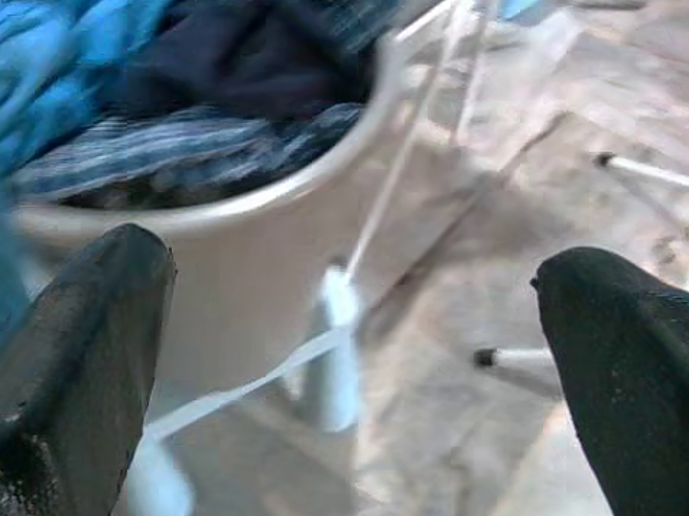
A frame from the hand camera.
Prompt: How far does the camera sit from pixel x=551, y=185? Roughly is fine. Say it as you would aloud.
Response: One thousand one hundred ninety-two millimetres.

Prompt: Judging from the image, how far is pixel x=551, y=185 from pixel x=403, y=151? Roughly is fine. Say it as you would aloud.
Response: Four hundred forty millimetres.

Prompt: Pixel x=250, y=13 further away than pixel x=403, y=151?
Response: No.

Prompt: which one is more distant pixel x=471, y=223 or pixel x=22, y=107
Response: Pixel x=471, y=223.

Prompt: Report the depth value at pixel x=337, y=103. Roughly is fine. Say it as you would aloud.
Response: Three hundred seventy millimetres.

Prompt: Is pixel x=610, y=377 less than 190 millimetres away from where the picture was taken?
Response: Yes.

Prompt: Measure how far pixel x=610, y=377 and pixel x=337, y=103 are from each other. Roughly is fine. Say it as you would aloud.
Response: Three hundred eleven millimetres.

Prompt: Distance of pixel x=471, y=223 relative to pixel x=22, y=107? Roughly is fine. Say it as you would aloud.
Response: Nine hundred thirteen millimetres.

